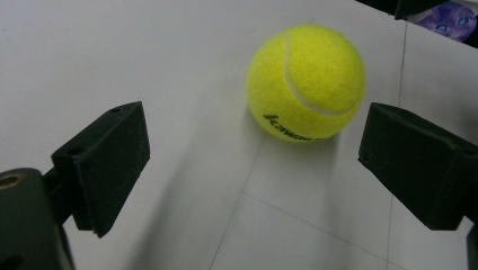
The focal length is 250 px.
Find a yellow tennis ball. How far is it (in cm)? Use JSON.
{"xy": [306, 83], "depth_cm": 11.5}
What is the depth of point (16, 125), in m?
0.135
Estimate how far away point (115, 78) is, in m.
0.162
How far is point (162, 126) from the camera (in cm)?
15.3
